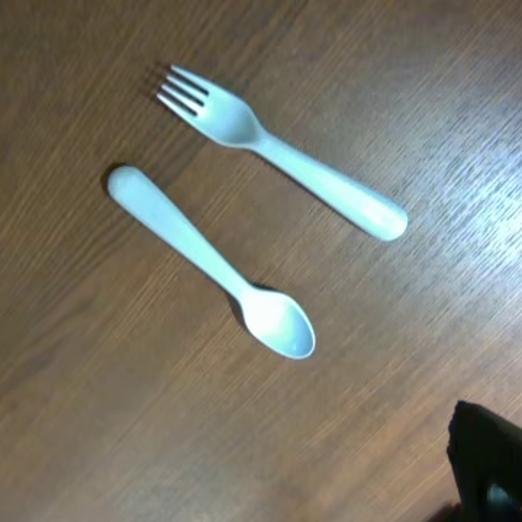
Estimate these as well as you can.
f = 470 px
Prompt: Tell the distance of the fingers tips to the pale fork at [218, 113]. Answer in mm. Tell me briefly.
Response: The distance from the fingertips to the pale fork at [218, 113] is 193 millimeters.

